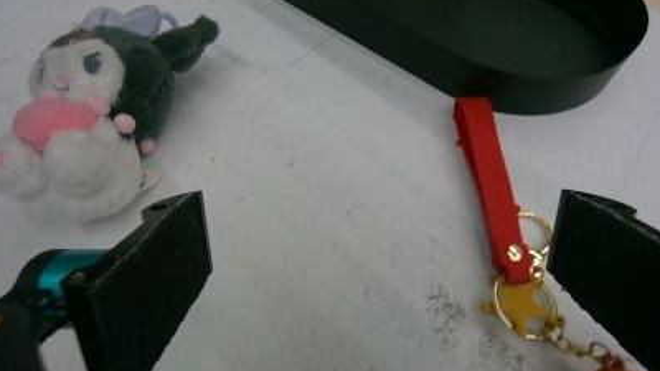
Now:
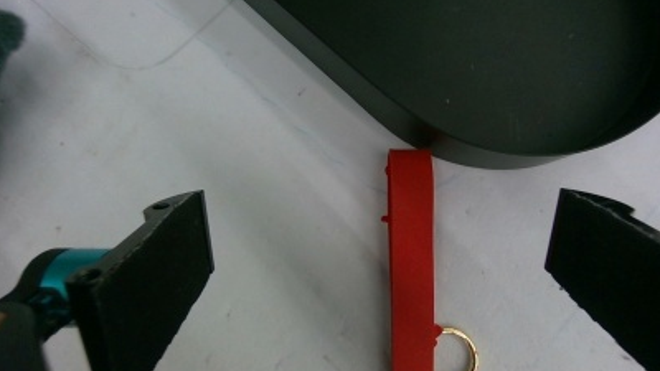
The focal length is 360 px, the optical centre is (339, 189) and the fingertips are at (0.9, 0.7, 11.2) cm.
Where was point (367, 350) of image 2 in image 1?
[464, 232]
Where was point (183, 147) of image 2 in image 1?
[306, 108]
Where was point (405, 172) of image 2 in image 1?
[471, 108]
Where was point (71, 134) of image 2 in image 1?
[225, 103]
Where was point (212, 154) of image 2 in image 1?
[327, 111]
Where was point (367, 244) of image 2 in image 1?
[448, 161]
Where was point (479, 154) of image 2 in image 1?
[530, 96]
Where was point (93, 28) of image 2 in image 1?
[242, 49]
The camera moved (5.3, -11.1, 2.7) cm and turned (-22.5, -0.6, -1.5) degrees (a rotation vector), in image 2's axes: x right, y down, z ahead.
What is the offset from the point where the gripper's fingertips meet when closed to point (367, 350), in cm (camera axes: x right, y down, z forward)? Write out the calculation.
Match in image 1: (464, 232)
Lens distortion: small
Without the rotation = (464, 232) rotated by (22.5, 0.6, 1.5) degrees = (473, 91)
Disparity in y = 91 - 350 = -259 px
Pixels from centre = 91 - 189 = -98 px
Depth = (focal length × move down - pixels from centre × move ahead) / disparity = (360 × (-11.1) - (-98) × 2.7) / (-259) = (-3996 - (-264.6)) / (-259) = -3731.4 / (-259) = 14.4 cm
Right of the camera = (x - centre x) × depth / focal length = (367 - 339) × 14.4 / 360 = 1.1 cm
Down from the camera = (y - centre y) × depth / focal length = (350 - 189) × 14.4 / 360 = 6.4 cm
From the fingertips = (right, down, depth) - fingertips = (1.1, 6.4, 14.4) - (0.9, 0.7, 11.2) = (0.2, 5.7, 3.2) cm
Would the fingertips close on that exact spot? no
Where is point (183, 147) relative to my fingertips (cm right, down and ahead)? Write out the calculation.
Match in image 1: (306, 108)
Lens distortion: small
Without the rotation = (306, 108) rotated by (22.5, 0.6, 1.5) degrees = (308, -66)
Disparity in y = -66 - 147 = -213 px
Pixels from centre = -66 - 189 = -255 px
Depth = (focal length × move down - pixels from centre × move ahead) / disparity = (360 × (-11.1) - (-255) × 2.7) / (-213) = (-3996 - (-688.5)) / (-213) = -3307.5 / (-213) = 15.5 cm
Right of the camera = (x - centre x) × depth / focal length = (183 - 339) × 15.5 / 360 = -6.7 cm
Down from the camera = (y - centre y) × depth / focal length = (147 - 189) × 15.5 / 360 = -1.8 cm
From the fingertips = (right, down, depth) - fingertips = (-6.7, -1.8, 15.5) - (0.9, 0.7, 11.2) = (-7.6, -2.5, 4.3) cm
Would the fingertips close on that exact spot? no
